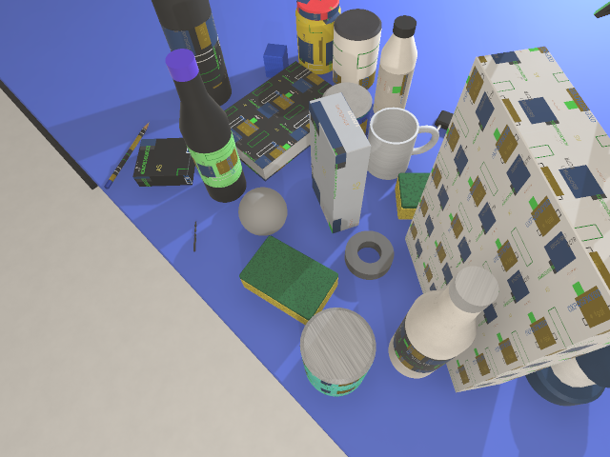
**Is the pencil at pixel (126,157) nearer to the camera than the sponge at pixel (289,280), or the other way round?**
sponge

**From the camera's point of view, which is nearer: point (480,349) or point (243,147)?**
point (480,349)

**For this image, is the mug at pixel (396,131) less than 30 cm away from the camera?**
no

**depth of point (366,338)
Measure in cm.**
39.2

